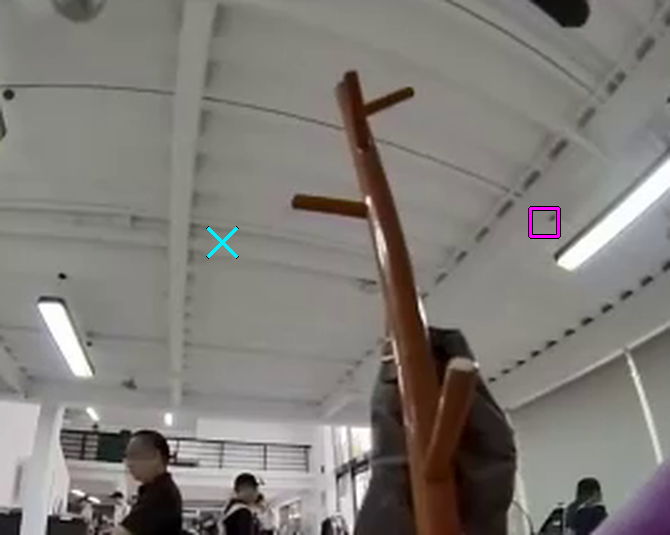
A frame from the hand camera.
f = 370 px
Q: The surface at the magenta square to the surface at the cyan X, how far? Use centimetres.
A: About 203 cm.
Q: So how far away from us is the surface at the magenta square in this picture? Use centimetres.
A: About 242 cm.
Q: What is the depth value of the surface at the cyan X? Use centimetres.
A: About 234 cm.
